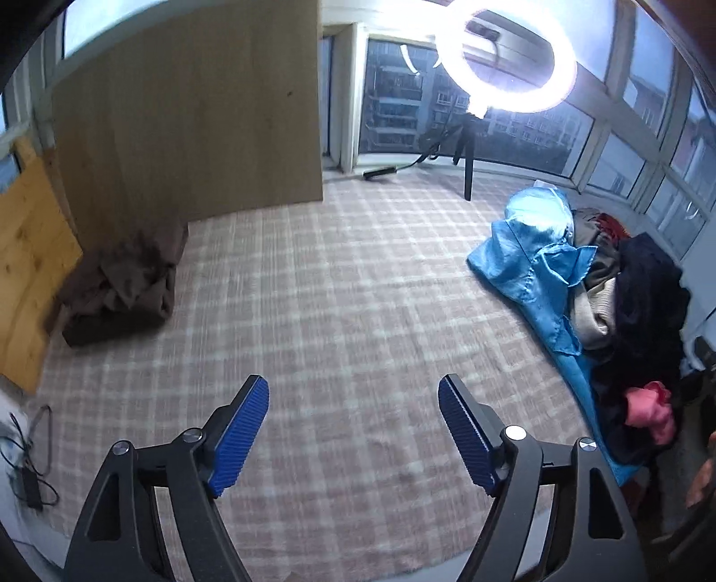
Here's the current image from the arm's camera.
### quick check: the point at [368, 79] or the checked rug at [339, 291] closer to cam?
checked rug at [339, 291]

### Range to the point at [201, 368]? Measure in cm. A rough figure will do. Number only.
26

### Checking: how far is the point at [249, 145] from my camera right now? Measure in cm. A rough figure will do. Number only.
36

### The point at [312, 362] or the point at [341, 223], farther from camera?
point at [341, 223]

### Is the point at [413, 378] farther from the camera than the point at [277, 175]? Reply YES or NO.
NO

